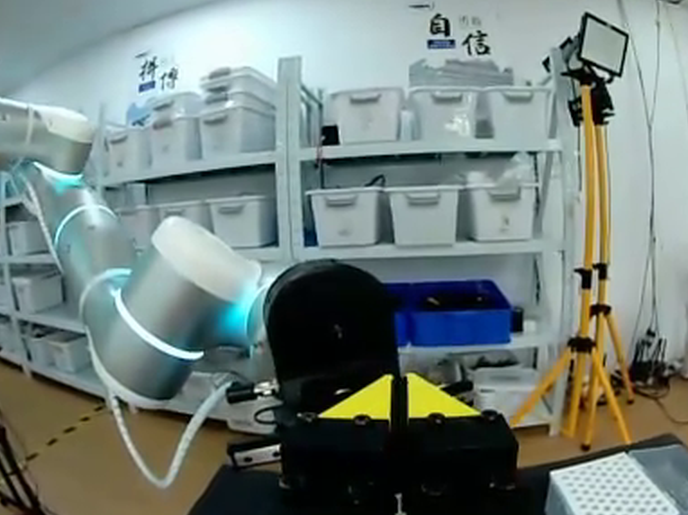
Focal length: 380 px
Input: Is the breadth of the white box at (344,209) smaller than 0.5 ft?
Output: no
Input: How far away does the rack at (296,164) sit from the point where this was shot (feet)?
Output: 5.0
Input: Estimate the true distance between the rack at (296,164) and the white box at (344,209). Use feet.
Output: 1.0
